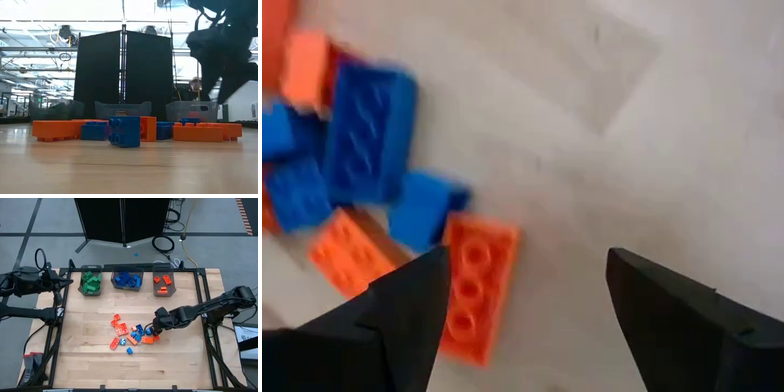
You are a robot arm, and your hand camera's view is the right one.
Q: Left/right offset of the orange brick at column 473, row 285 with respect to the end effector?
A: Close to 2.4 cm left.
Q: What advance is still needed to bring the fingertips level with the orange brick at column 473, row 285?
A: 3.9 cm more.
